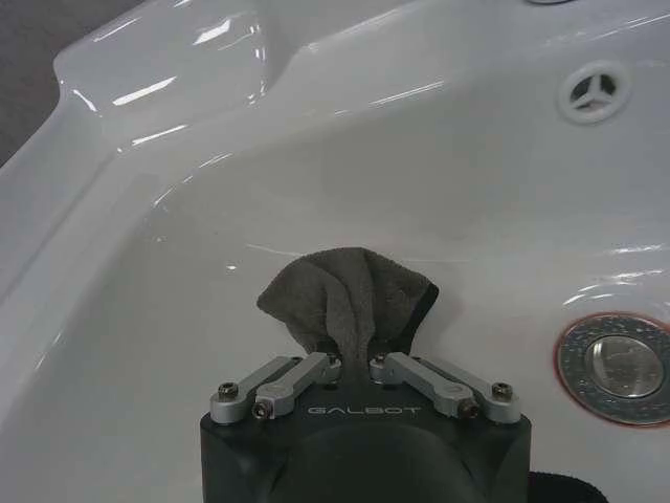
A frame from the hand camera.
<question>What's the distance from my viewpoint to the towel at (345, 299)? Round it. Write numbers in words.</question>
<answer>Eight inches.</answer>
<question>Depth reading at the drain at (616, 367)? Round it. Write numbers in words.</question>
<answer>Eight inches.</answer>
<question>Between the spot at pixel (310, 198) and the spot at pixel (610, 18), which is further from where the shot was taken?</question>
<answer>The spot at pixel (310, 198).</answer>
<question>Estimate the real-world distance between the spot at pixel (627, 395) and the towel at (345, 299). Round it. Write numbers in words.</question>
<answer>Six inches.</answer>
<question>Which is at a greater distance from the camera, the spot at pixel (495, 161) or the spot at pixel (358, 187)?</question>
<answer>The spot at pixel (358, 187).</answer>
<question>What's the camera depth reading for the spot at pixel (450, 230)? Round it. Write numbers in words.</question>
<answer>Ten inches.</answer>
